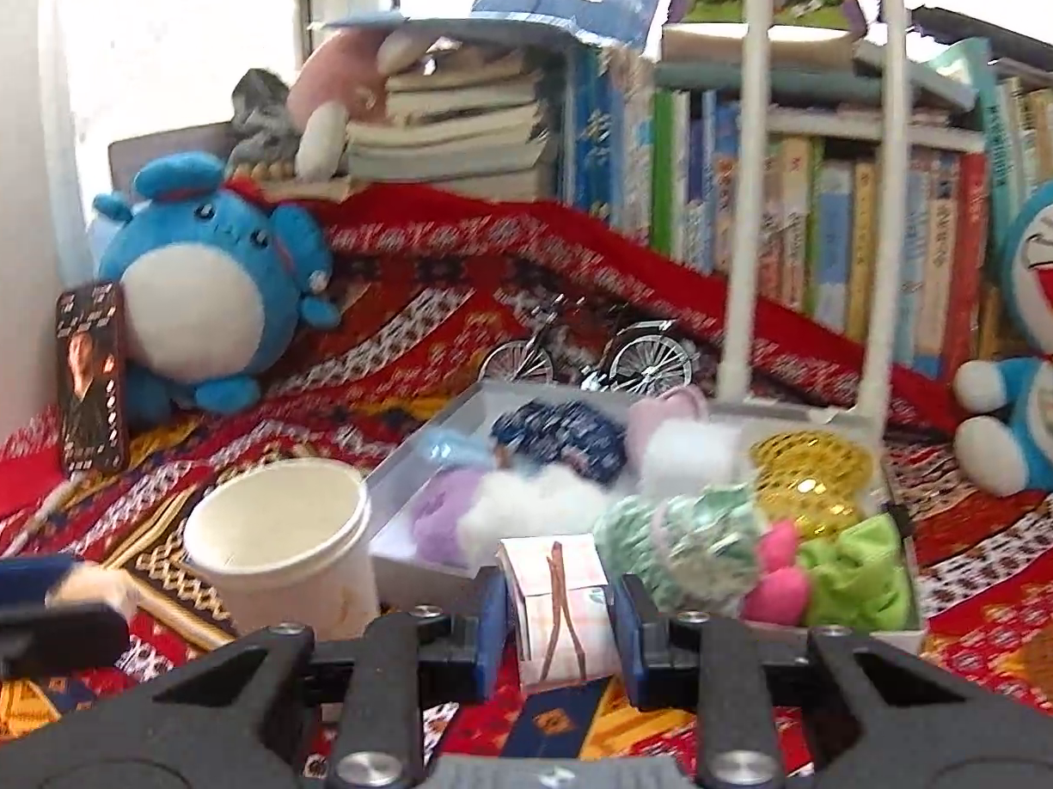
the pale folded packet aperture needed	1.9 cm
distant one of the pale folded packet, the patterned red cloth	The patterned red cloth
